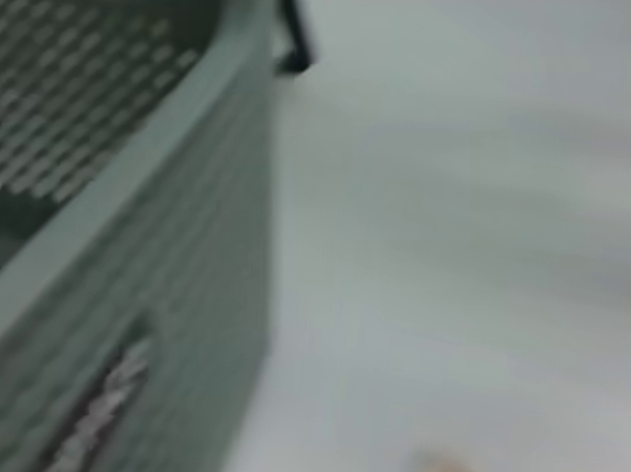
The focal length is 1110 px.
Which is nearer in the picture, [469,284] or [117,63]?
[117,63]

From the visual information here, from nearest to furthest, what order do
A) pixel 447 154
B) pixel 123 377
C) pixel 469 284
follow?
pixel 123 377
pixel 469 284
pixel 447 154

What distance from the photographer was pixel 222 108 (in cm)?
30.4

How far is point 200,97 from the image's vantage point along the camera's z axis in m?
0.270

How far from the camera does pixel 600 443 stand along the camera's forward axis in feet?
1.295

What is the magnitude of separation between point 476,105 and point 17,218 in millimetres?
265

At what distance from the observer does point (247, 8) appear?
29.5 cm

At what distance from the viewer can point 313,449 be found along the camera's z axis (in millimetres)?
387

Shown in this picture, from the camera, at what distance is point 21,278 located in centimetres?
20.3

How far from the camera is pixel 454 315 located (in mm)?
453

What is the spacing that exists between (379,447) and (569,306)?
11.7 centimetres

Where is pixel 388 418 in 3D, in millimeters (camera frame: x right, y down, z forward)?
(26, 65, 401)

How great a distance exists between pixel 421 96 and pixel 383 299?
190 millimetres

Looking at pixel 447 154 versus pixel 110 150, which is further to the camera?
pixel 447 154

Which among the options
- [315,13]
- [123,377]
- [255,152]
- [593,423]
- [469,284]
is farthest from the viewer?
[315,13]

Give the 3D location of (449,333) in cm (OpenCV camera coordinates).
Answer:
(5.2, 3.8, 44.3)

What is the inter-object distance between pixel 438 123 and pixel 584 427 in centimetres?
23.0

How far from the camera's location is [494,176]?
21.54 inches

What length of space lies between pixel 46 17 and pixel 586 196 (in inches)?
10.42

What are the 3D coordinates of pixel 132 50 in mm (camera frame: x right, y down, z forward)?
(-68, -69, 410)

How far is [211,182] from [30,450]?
10.3 centimetres

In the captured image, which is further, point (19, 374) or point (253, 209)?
point (253, 209)

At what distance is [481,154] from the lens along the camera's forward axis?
566mm
